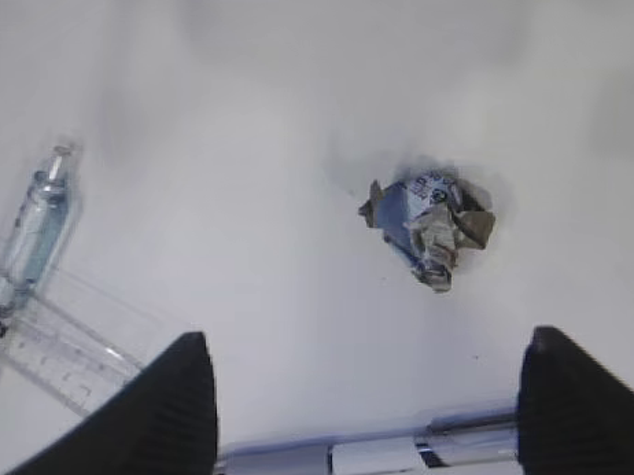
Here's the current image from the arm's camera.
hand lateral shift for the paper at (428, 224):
Right by 22 mm
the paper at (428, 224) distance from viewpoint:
210 mm
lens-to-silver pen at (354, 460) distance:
239 mm
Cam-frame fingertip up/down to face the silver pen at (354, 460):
Down
